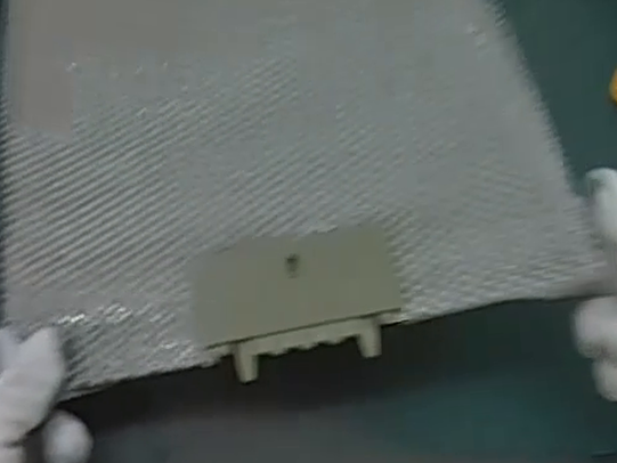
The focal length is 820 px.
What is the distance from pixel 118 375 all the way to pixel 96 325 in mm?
24

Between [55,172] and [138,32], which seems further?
[138,32]

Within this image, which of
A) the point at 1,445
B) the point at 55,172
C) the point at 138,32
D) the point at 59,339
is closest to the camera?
the point at 1,445

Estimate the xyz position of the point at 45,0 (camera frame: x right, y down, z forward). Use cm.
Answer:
(-15.9, -13.9, 49.6)

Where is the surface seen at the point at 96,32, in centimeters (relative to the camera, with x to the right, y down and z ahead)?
(-13.6, -12.8, 52.7)

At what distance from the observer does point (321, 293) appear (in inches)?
13.94

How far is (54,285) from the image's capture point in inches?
14.17

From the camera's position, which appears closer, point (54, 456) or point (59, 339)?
point (54, 456)

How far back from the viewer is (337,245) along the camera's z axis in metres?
0.360

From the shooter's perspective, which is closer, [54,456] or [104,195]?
[54,456]

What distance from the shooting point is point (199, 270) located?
1.171 feet

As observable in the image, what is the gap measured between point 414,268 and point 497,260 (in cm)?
3.6

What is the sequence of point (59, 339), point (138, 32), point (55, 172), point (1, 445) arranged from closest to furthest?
point (1, 445), point (59, 339), point (55, 172), point (138, 32)

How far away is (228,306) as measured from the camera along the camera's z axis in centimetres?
35.3

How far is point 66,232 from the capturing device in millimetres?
374

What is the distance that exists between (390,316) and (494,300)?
4.4 centimetres

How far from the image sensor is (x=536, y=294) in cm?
34.0

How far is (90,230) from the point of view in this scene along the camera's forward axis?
0.376 meters

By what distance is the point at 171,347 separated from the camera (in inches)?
13.85

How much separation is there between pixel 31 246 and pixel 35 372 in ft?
0.220

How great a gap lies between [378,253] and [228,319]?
0.071 metres

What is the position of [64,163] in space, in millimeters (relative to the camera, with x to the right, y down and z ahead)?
(-115, -32, 388)

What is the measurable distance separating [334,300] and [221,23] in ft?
0.951
